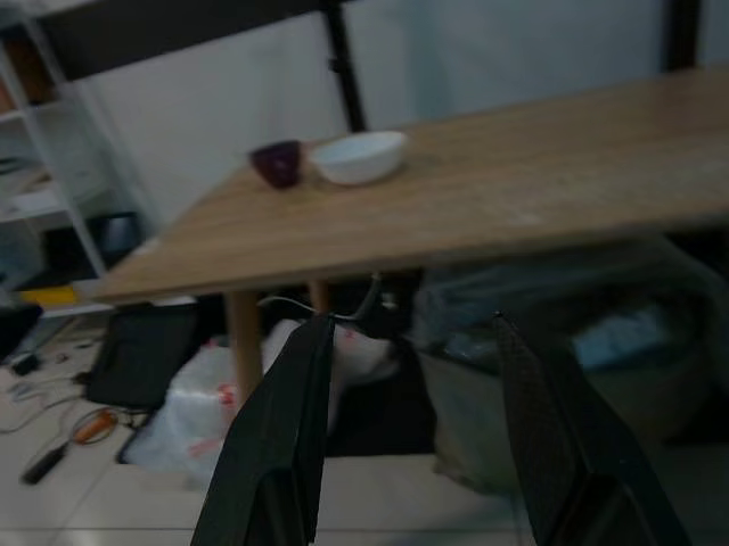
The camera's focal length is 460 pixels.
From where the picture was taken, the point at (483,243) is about 451 mm away.
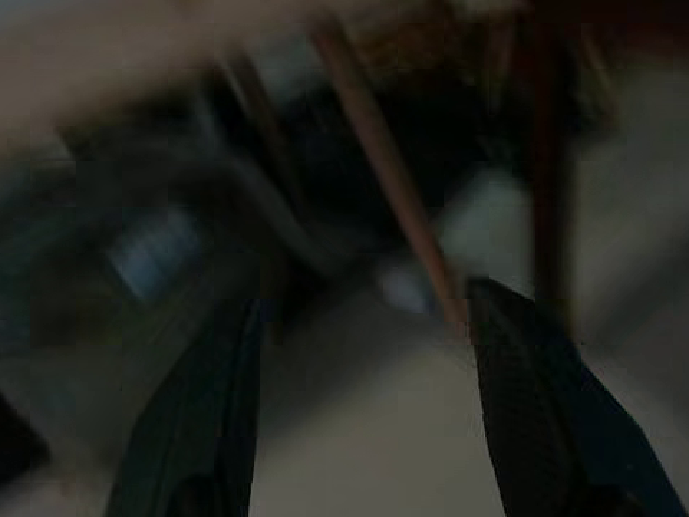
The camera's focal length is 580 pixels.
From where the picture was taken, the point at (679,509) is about 72 mm away.
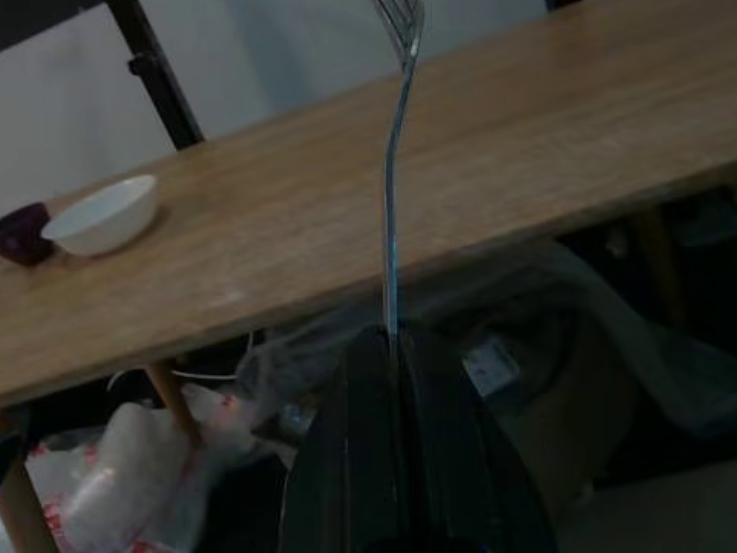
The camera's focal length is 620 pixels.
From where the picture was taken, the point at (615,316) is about 843 mm away.
